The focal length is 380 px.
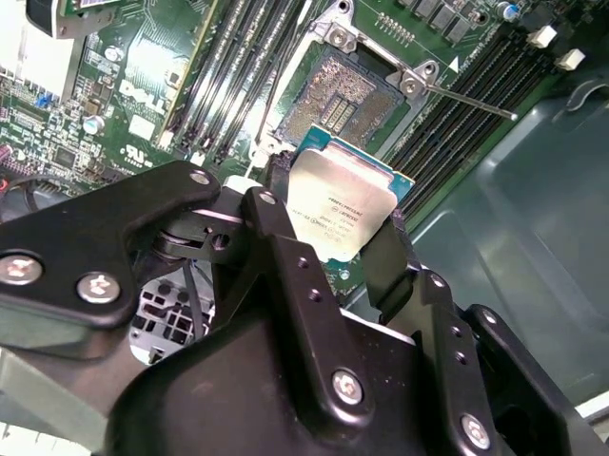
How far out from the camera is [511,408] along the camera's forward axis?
0.10m

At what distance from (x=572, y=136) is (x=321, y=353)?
0.615 feet

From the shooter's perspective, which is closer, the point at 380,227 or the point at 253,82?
the point at 380,227

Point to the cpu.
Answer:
(346, 195)

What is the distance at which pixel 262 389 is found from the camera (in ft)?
0.20

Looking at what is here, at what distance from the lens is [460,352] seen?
0.09 metres

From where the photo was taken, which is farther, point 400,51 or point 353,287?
point 353,287

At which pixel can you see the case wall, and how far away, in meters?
(520, 228), 0.185 meters

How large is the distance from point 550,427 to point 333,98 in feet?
0.57

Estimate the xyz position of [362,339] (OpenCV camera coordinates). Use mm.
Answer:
(13, 26, 85)

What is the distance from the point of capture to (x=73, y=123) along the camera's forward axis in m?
0.22

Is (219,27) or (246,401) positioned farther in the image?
(219,27)

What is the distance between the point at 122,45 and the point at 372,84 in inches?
5.31

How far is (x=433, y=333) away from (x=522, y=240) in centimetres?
11.7

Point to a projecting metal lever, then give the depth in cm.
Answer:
(468, 100), 16.5 cm

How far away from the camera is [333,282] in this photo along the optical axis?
0.29m

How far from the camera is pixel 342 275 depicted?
288 millimetres

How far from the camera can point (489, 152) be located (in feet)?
0.75

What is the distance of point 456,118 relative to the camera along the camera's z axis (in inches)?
8.36

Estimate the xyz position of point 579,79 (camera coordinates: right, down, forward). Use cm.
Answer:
(14.2, -7.6, 19.1)
